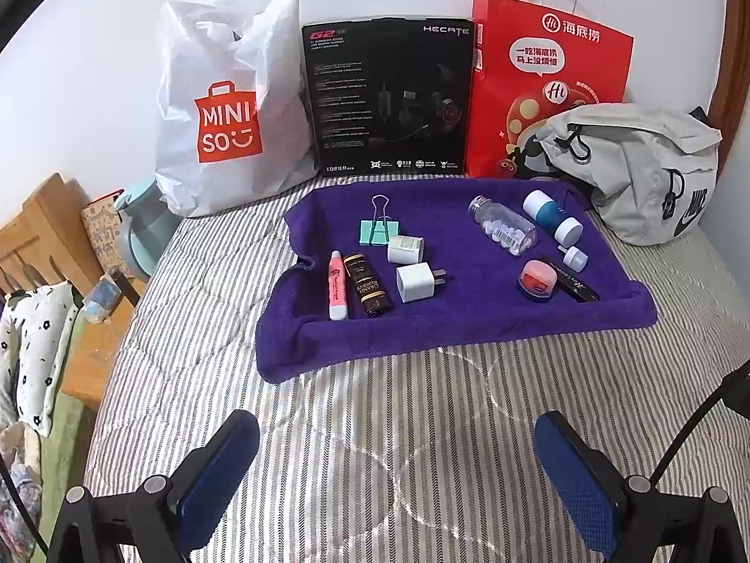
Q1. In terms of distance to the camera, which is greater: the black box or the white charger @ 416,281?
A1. the black box

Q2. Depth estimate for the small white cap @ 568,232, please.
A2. ~32.9 cm

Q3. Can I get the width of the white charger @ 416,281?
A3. ~3.2 cm

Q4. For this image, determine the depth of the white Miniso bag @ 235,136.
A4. ~32.1 cm

